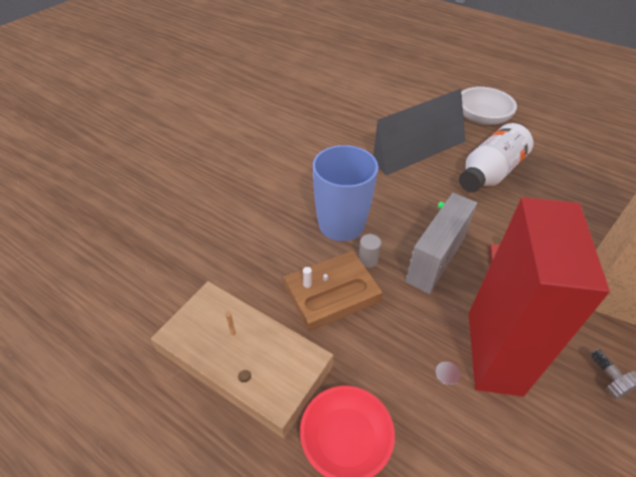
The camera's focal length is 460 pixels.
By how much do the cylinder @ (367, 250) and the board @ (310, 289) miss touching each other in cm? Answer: 0.5
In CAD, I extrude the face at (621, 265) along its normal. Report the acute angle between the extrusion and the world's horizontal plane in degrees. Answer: 0
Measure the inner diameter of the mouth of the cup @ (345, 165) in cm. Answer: 6.6
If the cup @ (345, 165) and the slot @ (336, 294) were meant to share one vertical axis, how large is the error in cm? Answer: 11.6
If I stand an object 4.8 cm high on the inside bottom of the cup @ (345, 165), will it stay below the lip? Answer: yes
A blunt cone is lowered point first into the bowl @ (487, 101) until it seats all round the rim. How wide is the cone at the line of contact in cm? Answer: 7.9
